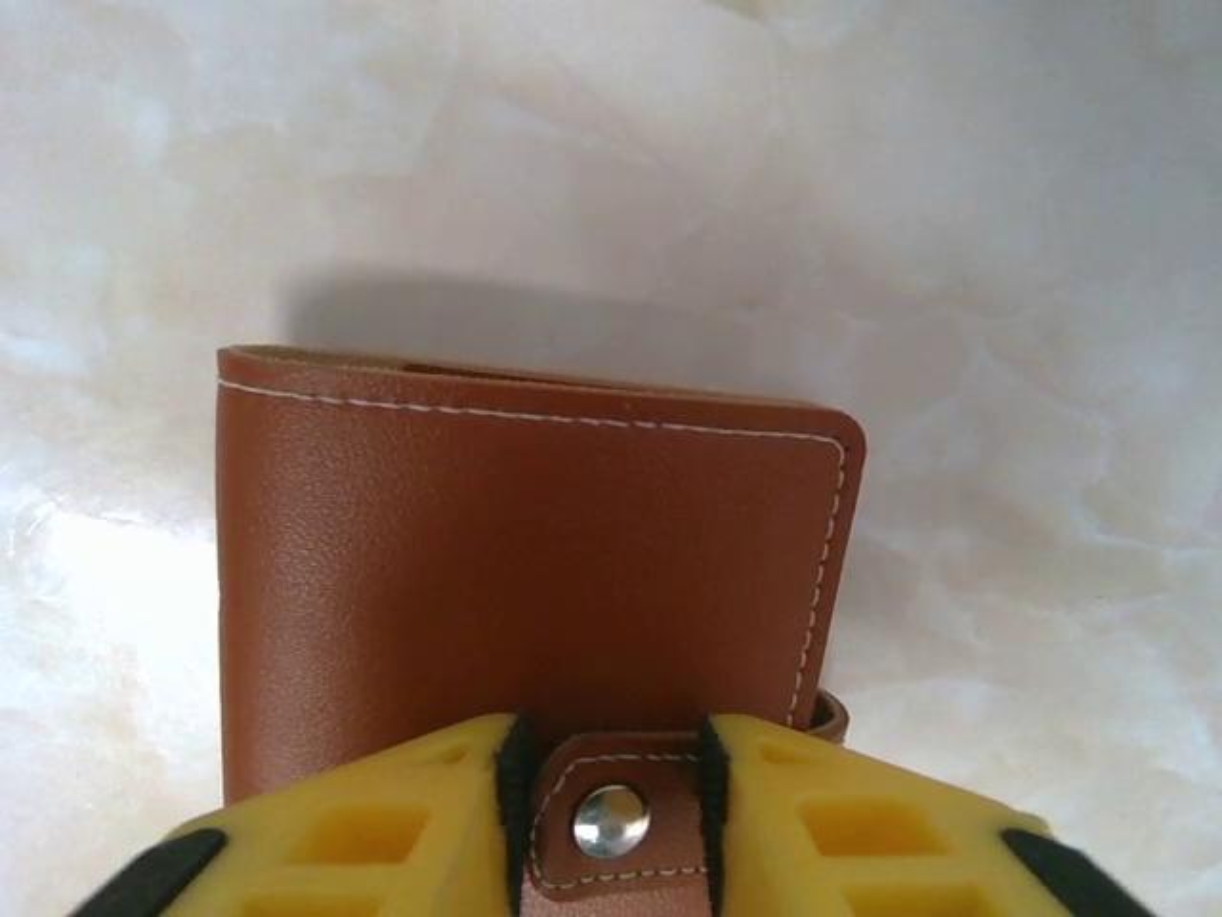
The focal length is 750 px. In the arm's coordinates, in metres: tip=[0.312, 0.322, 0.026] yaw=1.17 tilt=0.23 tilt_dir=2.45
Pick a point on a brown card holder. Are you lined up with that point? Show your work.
Brown card holder: pixel (455, 543)
Where the gripper would land: (616, 750)
Error right in the image ≈ -0.018 m
Error up in the image ≈ 0.029 m
Image right, in the arm's axes = (cos(yaw), sin(yaw)) = (cos(1.17), sin(1.17)) = (0.390, 0.921)
Image up, in the arm's axes = (-sin(yaw), cos(yaw)) = (-0.921, 0.390)
Move = error right × image right + error up × image up = -0.018 × (0.390, 0.921) + 0.029 × (-0.921, 0.390) = (-0.034, -0.005) m
Target = tip + move = (0.312, 0.322) + (-0.034, -0.005) = (0.278, 0.317) m
Length of the move = √((-0.034)² + (-0.005)²) = 0.034 m
Lined up (within 0.02 m)? 0.034 ≥ 0.02, so no
